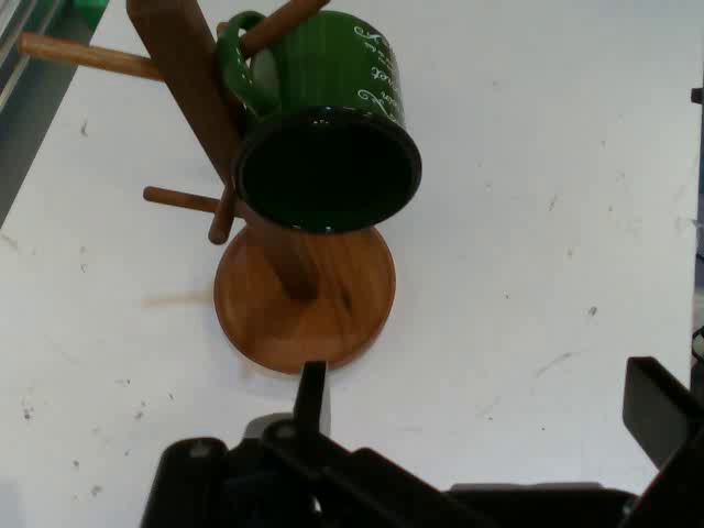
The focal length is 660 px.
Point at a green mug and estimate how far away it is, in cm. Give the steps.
Pixel: (326, 162)
Edge pixels: (247, 127), (402, 107)
Size in the image = sqrt((402 - 247)^2 + (127 - 107)^2) = 156 px
True size: about 7.4 cm
Distance from the camera = focal length * true size / size in the image = 660 * 7.4 / 156 = 31.3 cm
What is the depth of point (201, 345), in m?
0.542
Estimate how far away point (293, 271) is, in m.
0.488
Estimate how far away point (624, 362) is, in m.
0.484
